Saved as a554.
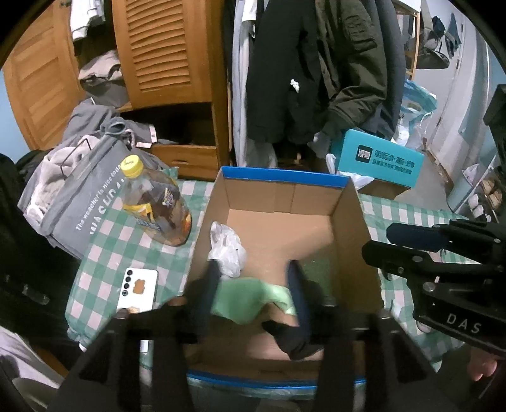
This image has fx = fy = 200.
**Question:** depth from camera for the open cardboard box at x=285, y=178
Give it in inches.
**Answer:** About 12.4 inches.

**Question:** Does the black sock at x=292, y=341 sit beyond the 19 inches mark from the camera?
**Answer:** No.

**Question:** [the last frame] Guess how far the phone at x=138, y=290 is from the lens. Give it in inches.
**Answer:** About 11.3 inches.

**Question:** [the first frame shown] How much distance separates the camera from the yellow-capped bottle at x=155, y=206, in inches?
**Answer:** About 9.8 inches.

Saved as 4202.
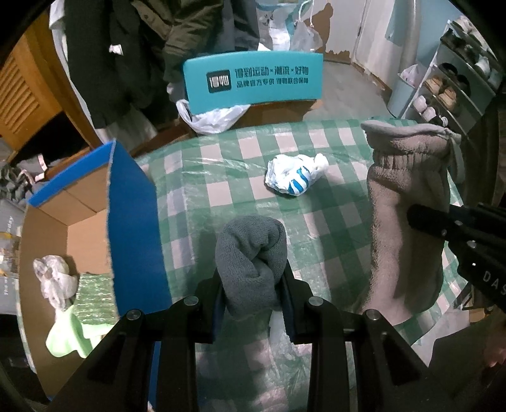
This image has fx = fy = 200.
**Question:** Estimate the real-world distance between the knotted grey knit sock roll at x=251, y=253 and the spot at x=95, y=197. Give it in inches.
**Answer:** About 10.5 inches.

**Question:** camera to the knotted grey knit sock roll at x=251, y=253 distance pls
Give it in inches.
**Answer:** About 3.6 inches.

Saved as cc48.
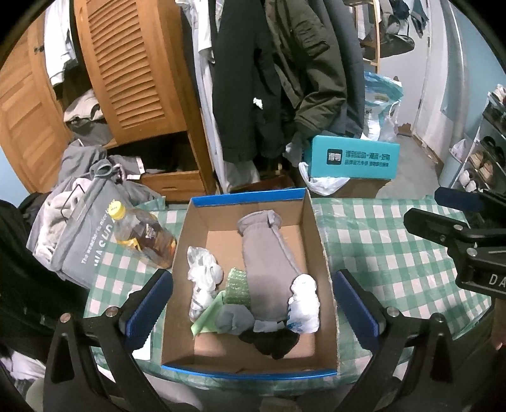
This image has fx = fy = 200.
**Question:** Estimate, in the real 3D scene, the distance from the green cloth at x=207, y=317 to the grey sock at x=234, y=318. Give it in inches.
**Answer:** About 2.0 inches.

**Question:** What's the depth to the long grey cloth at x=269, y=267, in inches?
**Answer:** About 12.7 inches.

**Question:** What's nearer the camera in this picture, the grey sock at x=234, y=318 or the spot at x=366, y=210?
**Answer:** The grey sock at x=234, y=318.

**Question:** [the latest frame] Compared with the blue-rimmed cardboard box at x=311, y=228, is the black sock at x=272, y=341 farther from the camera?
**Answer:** No.

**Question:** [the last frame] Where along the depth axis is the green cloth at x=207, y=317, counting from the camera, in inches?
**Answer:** About 11.1 inches.

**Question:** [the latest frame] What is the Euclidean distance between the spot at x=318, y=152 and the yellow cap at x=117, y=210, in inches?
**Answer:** About 21.3 inches.

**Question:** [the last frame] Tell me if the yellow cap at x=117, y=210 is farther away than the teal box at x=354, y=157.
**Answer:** No.

